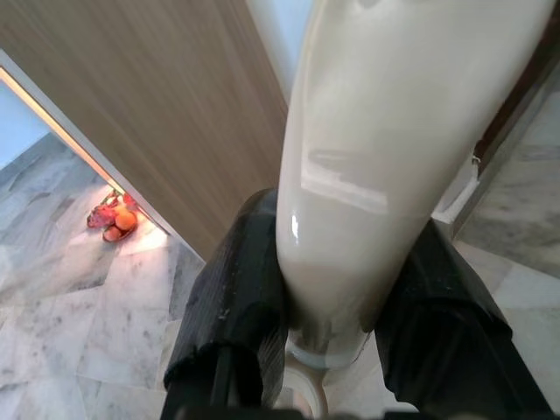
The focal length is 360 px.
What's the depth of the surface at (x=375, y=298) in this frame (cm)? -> 6.5 centimeters
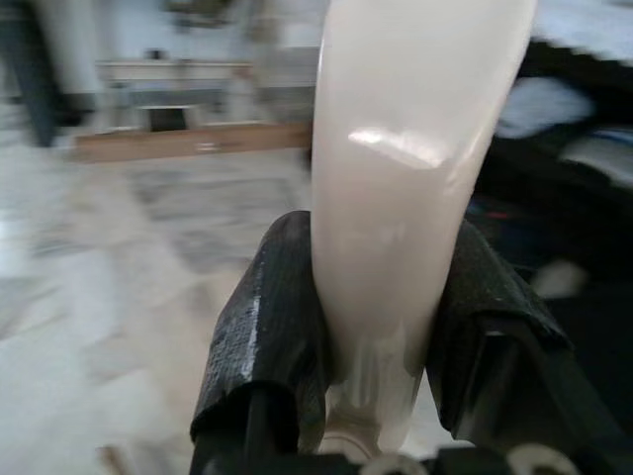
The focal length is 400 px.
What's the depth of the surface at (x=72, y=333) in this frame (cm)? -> 91.8 centimeters
